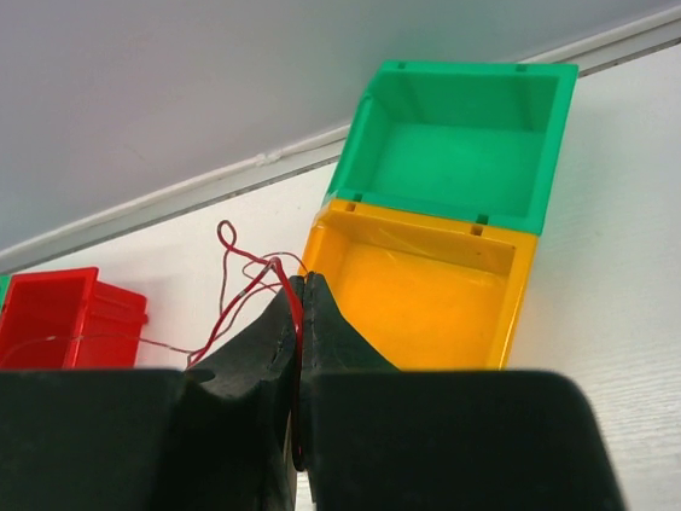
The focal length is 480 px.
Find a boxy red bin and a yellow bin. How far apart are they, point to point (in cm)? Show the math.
Boxy red bin: at (51, 308), depth ≈ 49.6 cm
Yellow bin: at (430, 288), depth ≈ 37.0 cm
Offset in the image plane ≈ 37.0 cm
Depth offset = 49.6 − 37.0 = 12.6 cm
Distance = √(offset in the image plane² + depth offset²) = √(37.0² + 12.6²) = 39.1 cm
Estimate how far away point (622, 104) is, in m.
0.366
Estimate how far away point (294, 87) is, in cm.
42.8
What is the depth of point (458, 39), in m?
0.395
